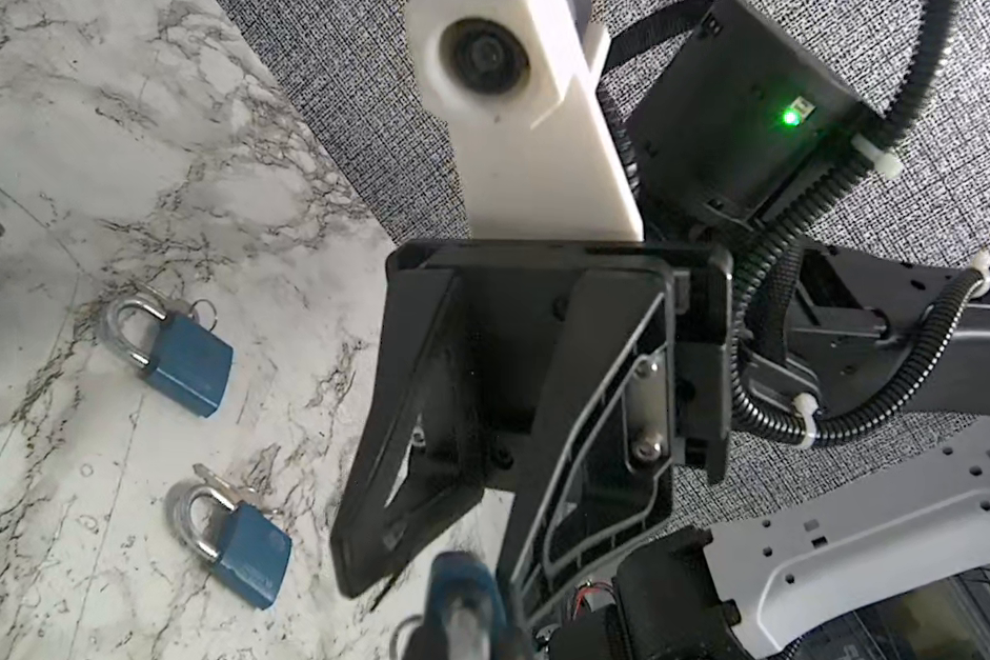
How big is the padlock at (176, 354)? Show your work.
True size ≈ 7.0 cm
Endpoints: (107, 308), (226, 387)
Size in the image = √((226 − 107)² + (387 − 308)²) = 143 px
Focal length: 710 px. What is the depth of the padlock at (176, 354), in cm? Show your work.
Depth = focal length × true size ÷ size in the image = 710 × 7.0 ÷ 143 = 34.8 cm
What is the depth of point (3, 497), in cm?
27.6
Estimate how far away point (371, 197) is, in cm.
74.7
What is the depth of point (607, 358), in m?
0.16
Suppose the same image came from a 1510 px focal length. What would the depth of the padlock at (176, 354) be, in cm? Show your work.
Depth = focal length × true size ÷ size in the image = 1510 × 7.0 ÷ 143 = 73.9 cm
